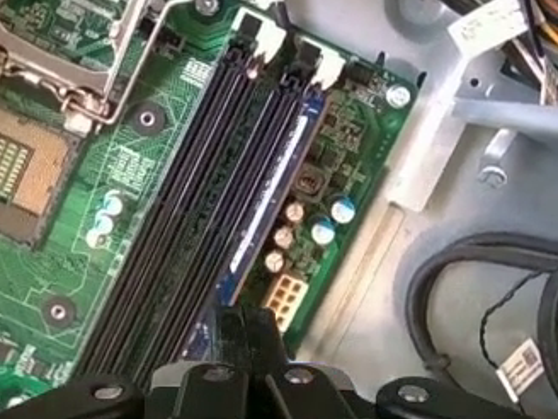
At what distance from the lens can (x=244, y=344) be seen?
0.141m

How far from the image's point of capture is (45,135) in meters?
0.216

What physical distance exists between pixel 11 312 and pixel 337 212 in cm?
11.8

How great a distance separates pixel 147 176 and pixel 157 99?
0.087 ft

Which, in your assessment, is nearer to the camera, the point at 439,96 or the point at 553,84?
the point at 553,84

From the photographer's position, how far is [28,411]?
0.332ft

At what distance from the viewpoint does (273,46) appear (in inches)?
8.14

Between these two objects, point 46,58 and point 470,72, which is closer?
point 46,58

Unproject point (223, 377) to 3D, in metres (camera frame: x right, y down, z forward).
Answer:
(-0.010, 0.029, 0.118)

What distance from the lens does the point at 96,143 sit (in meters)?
0.222

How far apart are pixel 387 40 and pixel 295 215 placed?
0.234 feet

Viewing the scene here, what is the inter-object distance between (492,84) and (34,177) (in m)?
0.161

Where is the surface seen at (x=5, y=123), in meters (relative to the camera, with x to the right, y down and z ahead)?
(-0.091, -0.028, 0.213)

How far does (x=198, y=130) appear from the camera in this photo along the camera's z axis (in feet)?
0.723

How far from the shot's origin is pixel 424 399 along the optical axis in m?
0.117

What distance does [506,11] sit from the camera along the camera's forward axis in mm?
204

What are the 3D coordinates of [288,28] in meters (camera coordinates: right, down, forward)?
(0.003, -0.059, 0.218)

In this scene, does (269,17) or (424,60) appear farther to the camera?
(424,60)

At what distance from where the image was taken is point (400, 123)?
234 mm

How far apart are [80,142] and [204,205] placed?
0.154 feet

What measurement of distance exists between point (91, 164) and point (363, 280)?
0.360ft
